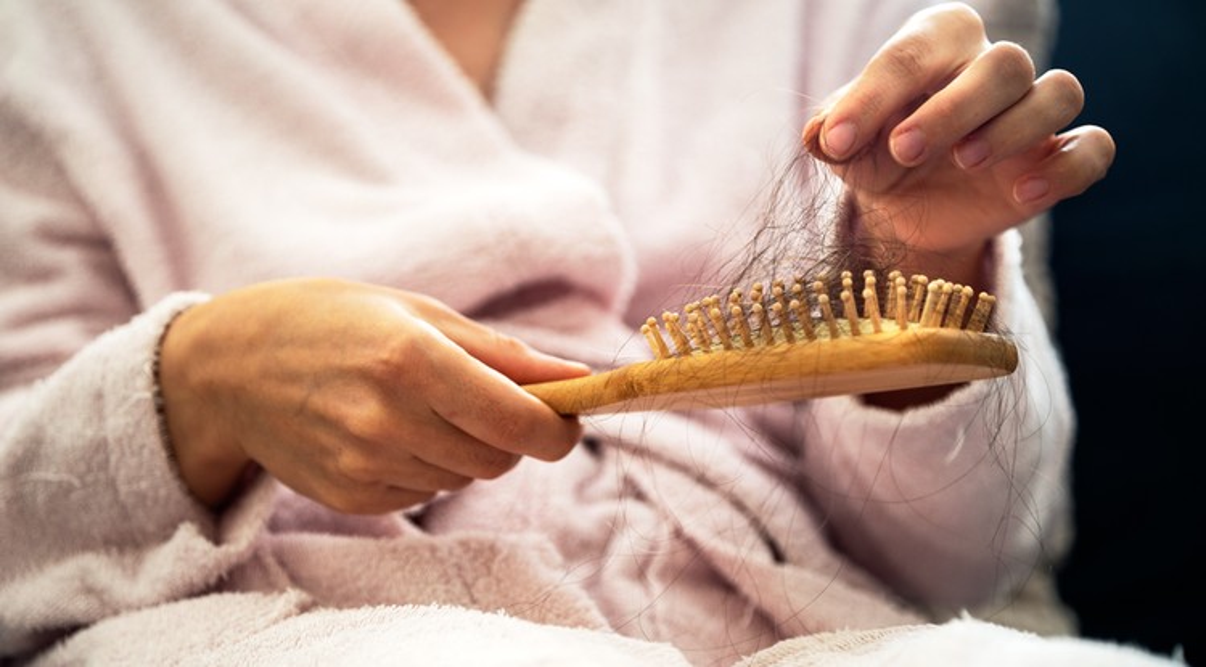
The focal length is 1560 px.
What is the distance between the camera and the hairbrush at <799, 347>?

20.6 inches

